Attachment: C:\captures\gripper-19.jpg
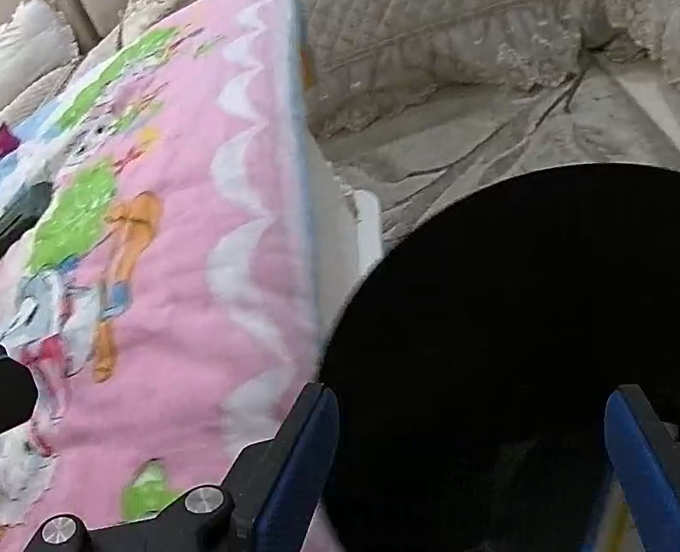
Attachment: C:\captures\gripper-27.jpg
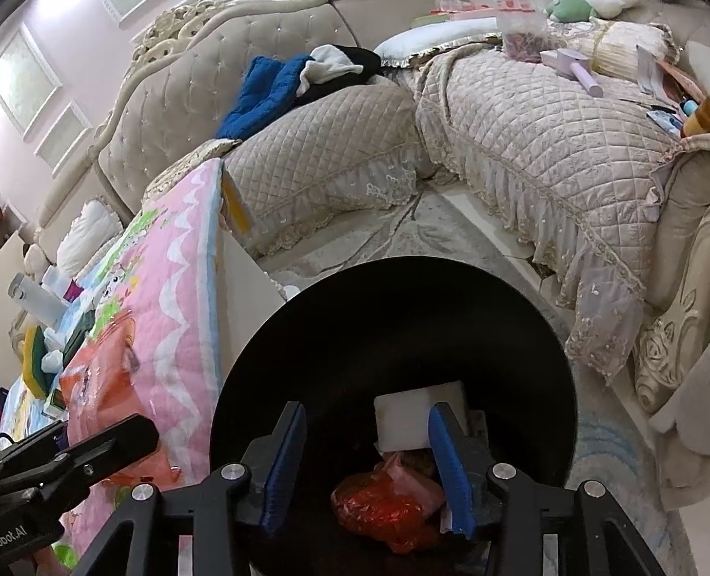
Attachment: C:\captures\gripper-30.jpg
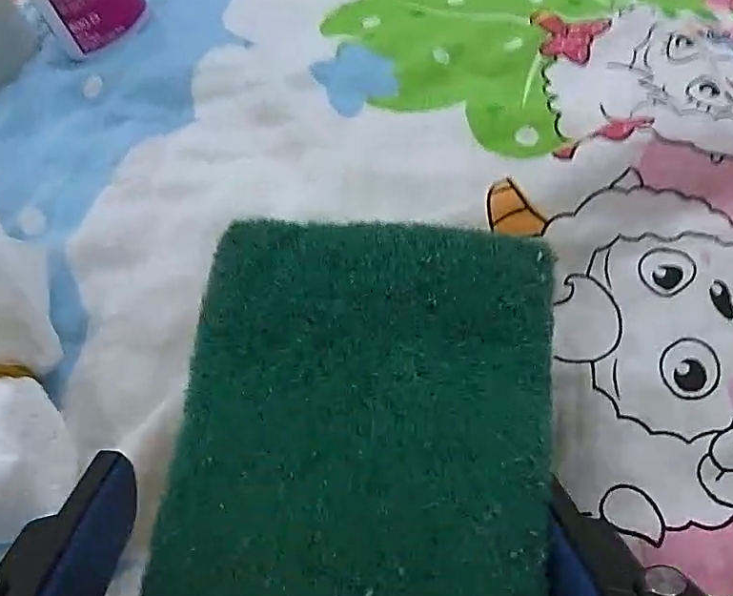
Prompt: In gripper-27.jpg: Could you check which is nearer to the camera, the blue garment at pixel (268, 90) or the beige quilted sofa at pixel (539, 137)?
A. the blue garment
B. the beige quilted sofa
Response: B

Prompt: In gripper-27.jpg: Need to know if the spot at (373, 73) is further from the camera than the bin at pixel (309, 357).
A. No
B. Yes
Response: B

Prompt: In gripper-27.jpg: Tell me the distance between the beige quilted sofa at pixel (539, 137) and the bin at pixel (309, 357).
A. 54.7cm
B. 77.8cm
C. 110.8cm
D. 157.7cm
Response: A

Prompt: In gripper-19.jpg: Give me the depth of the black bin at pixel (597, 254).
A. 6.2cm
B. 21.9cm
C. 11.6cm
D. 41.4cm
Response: B

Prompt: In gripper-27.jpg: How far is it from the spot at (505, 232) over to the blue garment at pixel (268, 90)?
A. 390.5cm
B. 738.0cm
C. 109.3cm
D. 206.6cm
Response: C

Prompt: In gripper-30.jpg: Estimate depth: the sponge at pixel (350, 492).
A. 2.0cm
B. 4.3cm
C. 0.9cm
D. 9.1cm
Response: D

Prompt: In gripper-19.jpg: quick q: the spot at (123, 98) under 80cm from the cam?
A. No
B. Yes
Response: B

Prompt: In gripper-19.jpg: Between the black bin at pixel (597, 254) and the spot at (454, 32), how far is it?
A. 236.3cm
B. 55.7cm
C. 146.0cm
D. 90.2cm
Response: D

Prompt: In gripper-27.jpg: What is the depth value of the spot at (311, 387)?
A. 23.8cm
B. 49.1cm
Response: A

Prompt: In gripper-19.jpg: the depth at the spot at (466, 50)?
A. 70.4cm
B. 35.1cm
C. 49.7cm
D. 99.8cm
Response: D

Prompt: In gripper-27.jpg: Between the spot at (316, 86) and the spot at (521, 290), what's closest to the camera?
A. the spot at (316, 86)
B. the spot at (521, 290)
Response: B

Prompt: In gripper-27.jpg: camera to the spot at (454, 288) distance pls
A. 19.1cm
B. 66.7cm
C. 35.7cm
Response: A

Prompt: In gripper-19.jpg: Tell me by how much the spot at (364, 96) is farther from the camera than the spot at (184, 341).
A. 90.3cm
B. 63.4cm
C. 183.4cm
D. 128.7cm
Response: A

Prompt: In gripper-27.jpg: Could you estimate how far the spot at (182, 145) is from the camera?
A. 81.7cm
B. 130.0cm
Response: B

